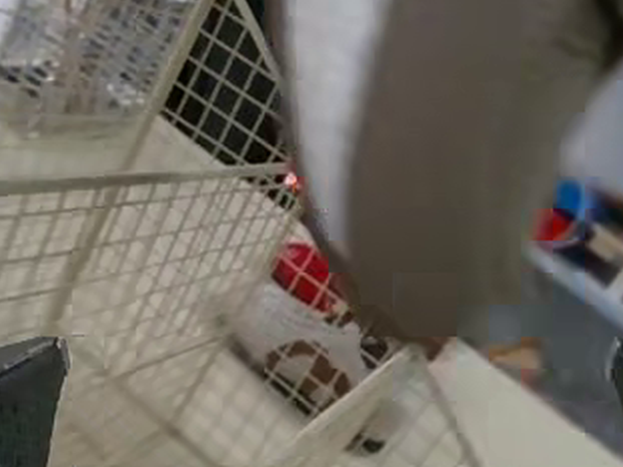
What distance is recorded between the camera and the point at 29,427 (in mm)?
84

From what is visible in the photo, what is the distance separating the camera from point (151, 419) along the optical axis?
0.387 metres

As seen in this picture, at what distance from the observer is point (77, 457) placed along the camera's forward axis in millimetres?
364

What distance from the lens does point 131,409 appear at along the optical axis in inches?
15.31

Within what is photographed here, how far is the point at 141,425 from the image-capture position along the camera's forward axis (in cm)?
38.5

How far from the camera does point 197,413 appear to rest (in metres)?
0.441

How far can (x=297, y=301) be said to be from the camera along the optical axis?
51.1cm

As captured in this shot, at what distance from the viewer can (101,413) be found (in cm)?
38.7
